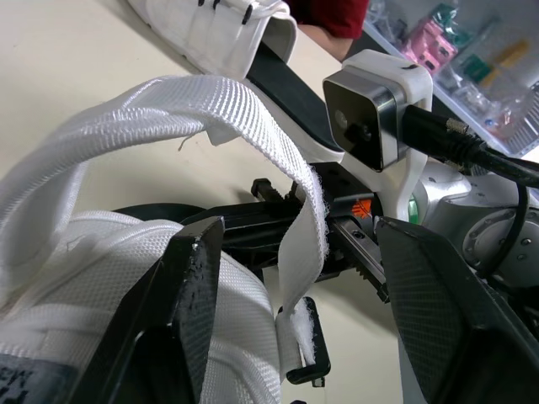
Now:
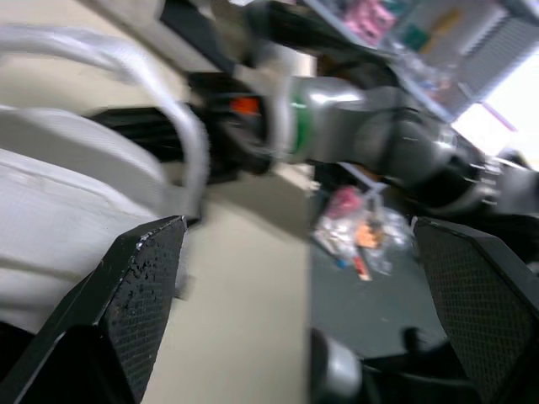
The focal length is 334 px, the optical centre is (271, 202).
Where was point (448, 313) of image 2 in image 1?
on the gripper
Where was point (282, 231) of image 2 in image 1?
[372, 322]
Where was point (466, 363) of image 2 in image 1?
on the gripper
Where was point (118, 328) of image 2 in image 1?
on the gripper
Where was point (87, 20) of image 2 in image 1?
[175, 76]
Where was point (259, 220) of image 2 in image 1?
[349, 309]
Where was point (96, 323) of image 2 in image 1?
on the gripper
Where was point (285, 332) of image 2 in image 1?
out of view
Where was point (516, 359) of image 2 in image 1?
on the gripper
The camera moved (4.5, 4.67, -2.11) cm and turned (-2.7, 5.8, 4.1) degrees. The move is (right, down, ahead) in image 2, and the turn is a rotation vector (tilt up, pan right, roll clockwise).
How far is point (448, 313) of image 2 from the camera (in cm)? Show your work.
In image 1: it moves with the camera, so can't triangulate
Depth ≈ 8.4 cm
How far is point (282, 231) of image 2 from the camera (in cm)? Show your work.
In image 1: (372, 322)
Lens distortion: small
With the camera's turn undone = (372, 322) rotated by (2.7, -5.8, -4.1) degrees = (342, 296)
Shift in y = 296 - 231 = 65 px
Pixels from centre = 296 - 202 = 94 px
Depth = (focal length * move down - pixels from centre * move ahead) / shift = (334 * 4.67 - 94 * (-2.11)) / 65 = (1559.78 - (-198.34)) / 65 = 1758.12 / 65 = 27.0 cm
